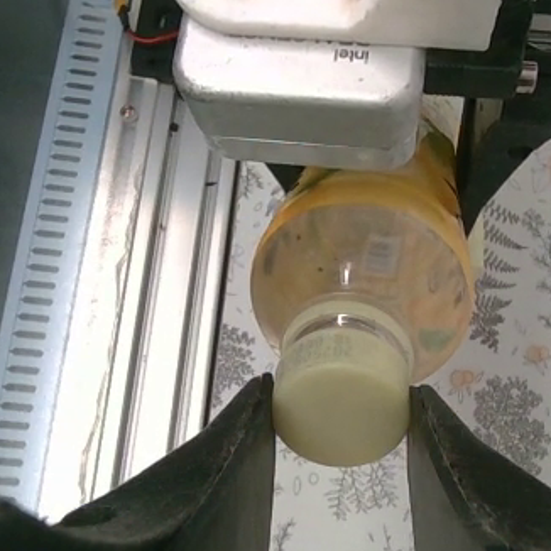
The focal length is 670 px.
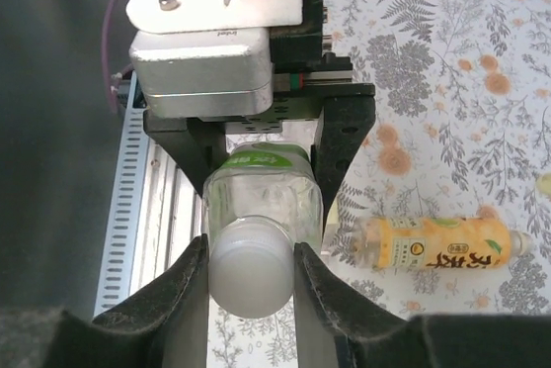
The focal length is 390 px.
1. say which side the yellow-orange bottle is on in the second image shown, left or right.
right
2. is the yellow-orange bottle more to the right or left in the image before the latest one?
right
